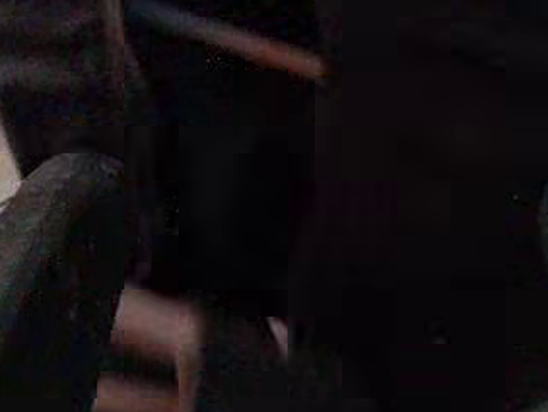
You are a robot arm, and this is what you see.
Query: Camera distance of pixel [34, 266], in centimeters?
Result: Approximately 7.0 cm.
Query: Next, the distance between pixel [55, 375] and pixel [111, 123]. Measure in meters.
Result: Approximately 0.216 m.
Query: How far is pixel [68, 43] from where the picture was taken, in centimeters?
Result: Approximately 27.7 cm.
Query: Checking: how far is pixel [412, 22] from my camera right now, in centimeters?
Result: Approximately 20.1 cm.
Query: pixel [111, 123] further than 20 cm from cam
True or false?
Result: True.
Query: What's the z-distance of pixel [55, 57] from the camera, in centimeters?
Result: Approximately 27.8 cm.
